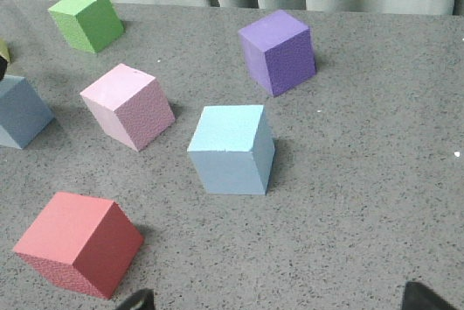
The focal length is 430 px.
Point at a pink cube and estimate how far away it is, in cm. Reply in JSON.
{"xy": [127, 102], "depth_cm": 44.0}
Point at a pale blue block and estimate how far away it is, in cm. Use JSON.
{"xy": [24, 113], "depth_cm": 51.0}
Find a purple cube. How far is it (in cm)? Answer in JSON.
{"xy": [276, 41], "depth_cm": 45.9}
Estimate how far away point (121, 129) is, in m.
0.46
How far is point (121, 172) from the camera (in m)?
0.46
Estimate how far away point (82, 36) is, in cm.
61.0
